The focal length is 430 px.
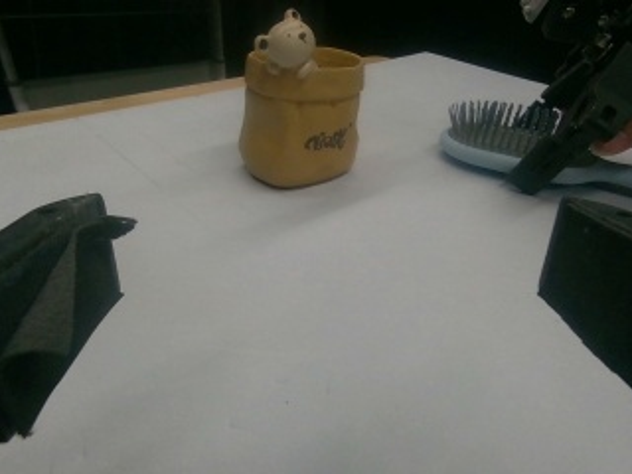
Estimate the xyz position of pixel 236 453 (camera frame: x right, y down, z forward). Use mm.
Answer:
(-36, 96, 189)

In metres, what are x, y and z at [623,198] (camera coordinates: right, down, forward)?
(0.287, -0.036, 0.402)

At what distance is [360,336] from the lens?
0.249 metres

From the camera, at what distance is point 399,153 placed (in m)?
0.456

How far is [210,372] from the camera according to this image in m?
0.223

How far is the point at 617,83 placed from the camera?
1.050ft

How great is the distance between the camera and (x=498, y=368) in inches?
9.22

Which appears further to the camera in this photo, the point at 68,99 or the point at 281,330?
the point at 68,99

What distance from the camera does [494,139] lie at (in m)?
0.436

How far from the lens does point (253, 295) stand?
10.65 inches

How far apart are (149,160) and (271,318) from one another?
0.765 feet

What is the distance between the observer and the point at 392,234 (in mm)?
335

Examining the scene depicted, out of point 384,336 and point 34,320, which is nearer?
point 34,320

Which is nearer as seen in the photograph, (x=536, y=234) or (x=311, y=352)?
(x=311, y=352)

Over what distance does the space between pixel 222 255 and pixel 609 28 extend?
1.163 feet

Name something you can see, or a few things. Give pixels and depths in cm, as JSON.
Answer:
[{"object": "little cream bear", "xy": [285, 40], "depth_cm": 30.5}]

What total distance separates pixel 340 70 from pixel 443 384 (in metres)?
0.243

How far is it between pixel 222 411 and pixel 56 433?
0.071m
